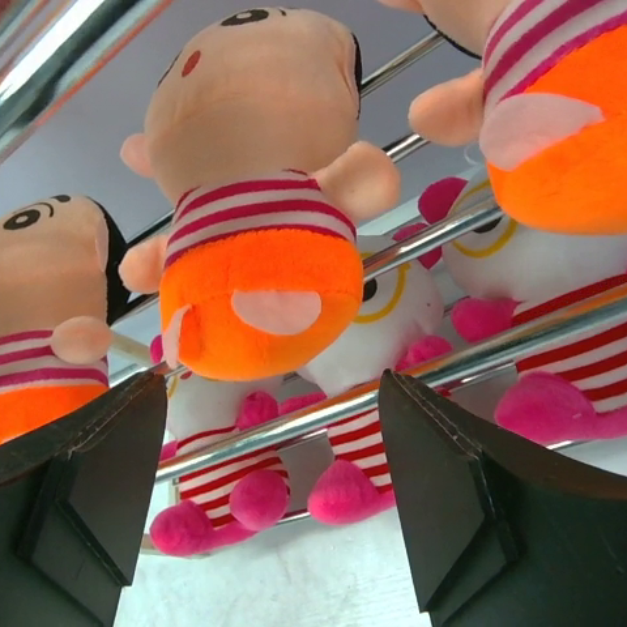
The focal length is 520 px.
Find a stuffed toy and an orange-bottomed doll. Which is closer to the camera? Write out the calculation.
Stuffed toy: pixel (247, 144), depth ≈ 20.3 cm
Orange-bottomed doll: pixel (38, 293), depth ≈ 27.2 cm
Comparison: 20.3 < 27.2
Closer to the camera: stuffed toy
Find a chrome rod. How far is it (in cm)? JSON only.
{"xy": [88, 32], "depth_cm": 7.5}
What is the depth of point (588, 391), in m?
0.260
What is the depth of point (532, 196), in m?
0.147
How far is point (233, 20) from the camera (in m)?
0.217
